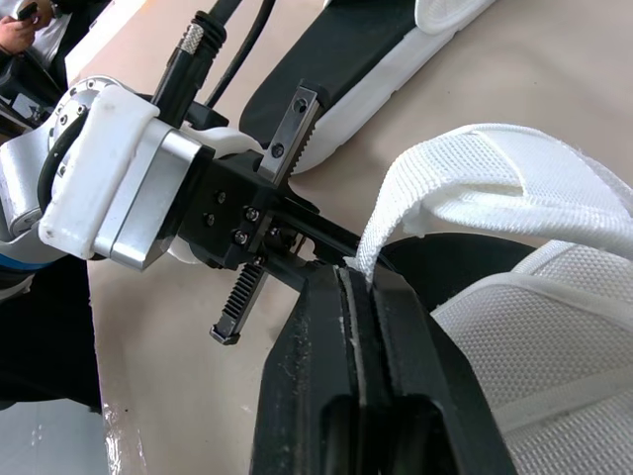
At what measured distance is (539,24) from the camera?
0.208 m

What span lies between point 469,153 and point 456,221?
16 mm

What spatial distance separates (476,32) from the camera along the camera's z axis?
226 millimetres

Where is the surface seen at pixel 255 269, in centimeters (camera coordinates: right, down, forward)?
(-2.9, 1.3, 18.0)

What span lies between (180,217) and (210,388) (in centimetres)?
12.9

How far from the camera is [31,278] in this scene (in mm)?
254

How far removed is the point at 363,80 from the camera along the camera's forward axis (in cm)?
21.6

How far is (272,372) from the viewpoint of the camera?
62mm

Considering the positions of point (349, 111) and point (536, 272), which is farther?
point (349, 111)

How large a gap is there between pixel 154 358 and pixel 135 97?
0.197 metres

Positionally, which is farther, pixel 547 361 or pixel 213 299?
pixel 213 299

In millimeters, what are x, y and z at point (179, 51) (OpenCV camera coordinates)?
(-50, -69, 141)

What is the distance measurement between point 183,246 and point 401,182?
0.112 metres

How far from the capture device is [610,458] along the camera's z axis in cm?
7.9

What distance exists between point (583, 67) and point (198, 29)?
0.590 feet

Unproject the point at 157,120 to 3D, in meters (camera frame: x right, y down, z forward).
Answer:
(-0.045, -0.034, 0.108)

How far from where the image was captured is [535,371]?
0.314 ft

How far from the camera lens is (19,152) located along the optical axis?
0.208 metres

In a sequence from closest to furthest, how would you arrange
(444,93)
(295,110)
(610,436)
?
(610,436), (295,110), (444,93)

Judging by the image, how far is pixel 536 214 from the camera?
77 millimetres

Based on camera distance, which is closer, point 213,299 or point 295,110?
point 295,110

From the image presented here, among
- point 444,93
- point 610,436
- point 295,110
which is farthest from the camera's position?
point 444,93

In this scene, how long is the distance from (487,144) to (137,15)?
63.3 cm
